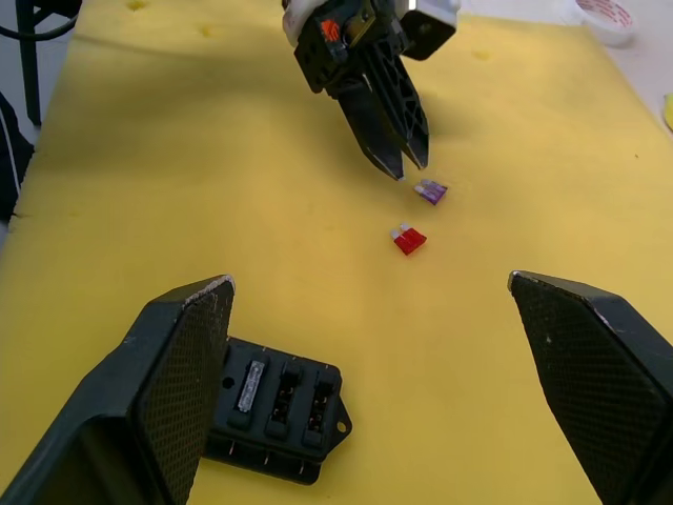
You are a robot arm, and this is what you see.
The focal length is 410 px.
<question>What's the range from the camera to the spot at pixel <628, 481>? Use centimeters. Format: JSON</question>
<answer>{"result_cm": 6.5}</answer>
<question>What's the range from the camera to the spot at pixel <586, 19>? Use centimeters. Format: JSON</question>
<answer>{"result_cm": 52.2}</answer>
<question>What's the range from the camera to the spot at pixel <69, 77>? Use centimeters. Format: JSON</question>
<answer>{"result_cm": 27.7}</answer>
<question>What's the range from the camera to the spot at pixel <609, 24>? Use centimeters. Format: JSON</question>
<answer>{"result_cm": 52.9}</answer>
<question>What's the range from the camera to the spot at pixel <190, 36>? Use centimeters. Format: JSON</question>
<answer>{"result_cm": 32.5}</answer>
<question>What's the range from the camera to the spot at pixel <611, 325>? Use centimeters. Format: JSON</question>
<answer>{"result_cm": 6.8}</answer>
